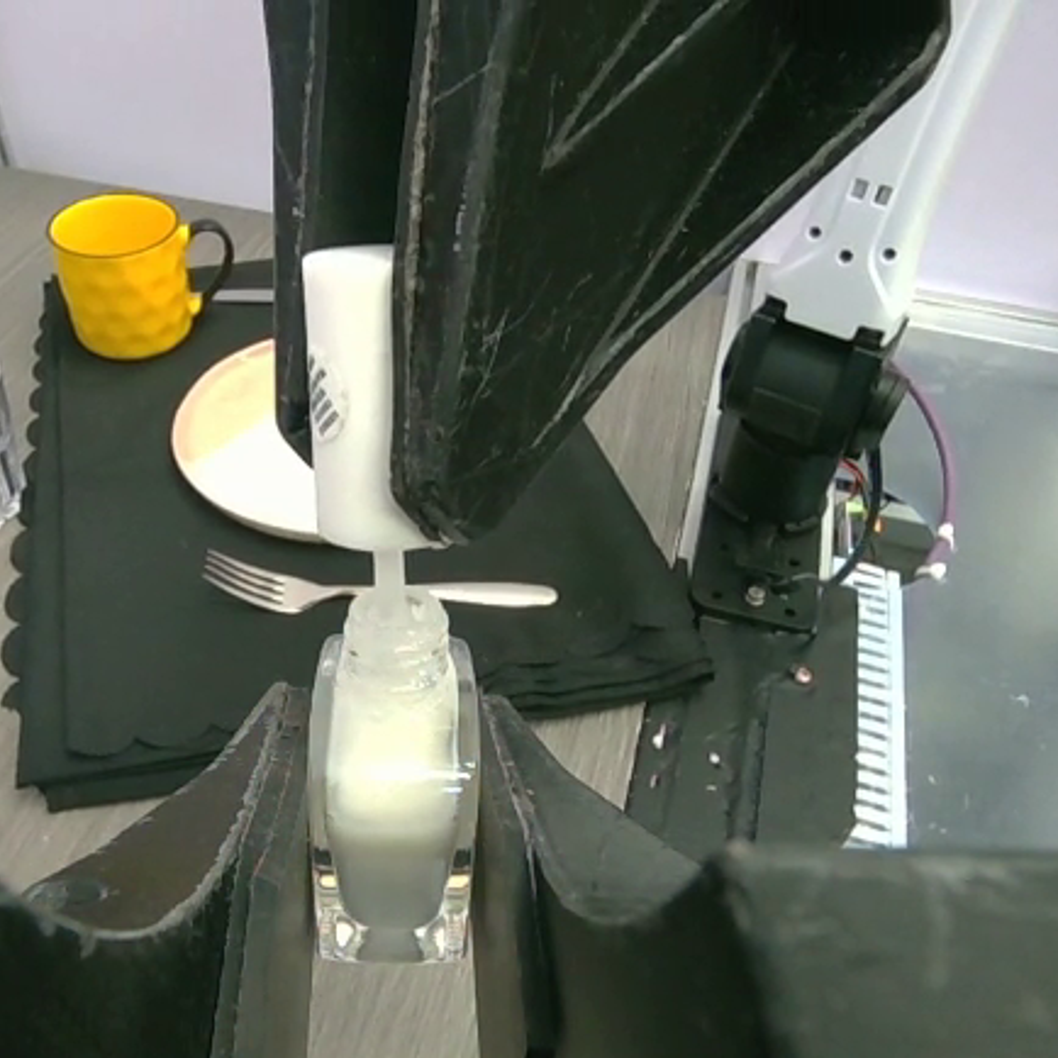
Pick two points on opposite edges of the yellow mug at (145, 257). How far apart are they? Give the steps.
Actual size ≈ 11.1 cm
Opposite edges: (129, 193), (168, 349)
Apparent size = √((168 - 129)² + (349 - 193)²) = 161 px
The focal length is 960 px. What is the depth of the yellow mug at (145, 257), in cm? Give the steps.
Depth = focal length × actual size / apparent size = 960 × 11.1 / 161 = 66.2 cm
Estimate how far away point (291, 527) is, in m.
0.551
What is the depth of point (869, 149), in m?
0.408
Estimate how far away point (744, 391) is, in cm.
50.1
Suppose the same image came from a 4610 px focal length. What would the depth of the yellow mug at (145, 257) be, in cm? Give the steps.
Depth = focal length × actual size / apparent size = 4610 × 11.1 / 161 = 317.8 cm
